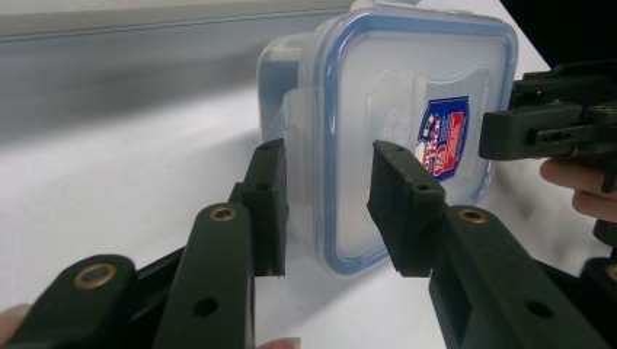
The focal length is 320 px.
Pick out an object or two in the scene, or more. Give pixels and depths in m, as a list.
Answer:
- container (406, 109): 0.120 m

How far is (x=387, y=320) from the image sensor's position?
0.516 feet

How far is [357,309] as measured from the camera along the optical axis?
15.2 cm

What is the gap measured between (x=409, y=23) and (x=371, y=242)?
0.259ft

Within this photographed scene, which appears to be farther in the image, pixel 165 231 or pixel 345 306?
pixel 345 306

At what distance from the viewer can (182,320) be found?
47mm

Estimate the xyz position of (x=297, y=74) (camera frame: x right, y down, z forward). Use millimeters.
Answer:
(-4, -32, 100)

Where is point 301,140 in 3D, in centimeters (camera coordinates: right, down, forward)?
(-0.2, -1.1, 9.7)

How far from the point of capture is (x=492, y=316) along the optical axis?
0.170 feet

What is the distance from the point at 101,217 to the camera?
117 mm

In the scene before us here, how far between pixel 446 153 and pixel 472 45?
48 millimetres

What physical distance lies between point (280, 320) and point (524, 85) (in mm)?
190

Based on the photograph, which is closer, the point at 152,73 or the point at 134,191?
the point at 134,191

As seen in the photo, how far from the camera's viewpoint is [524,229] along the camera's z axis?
0.248 m

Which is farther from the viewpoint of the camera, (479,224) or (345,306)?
(345,306)

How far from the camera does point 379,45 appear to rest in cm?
10.0

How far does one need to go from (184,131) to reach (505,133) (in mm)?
147

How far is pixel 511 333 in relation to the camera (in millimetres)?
47
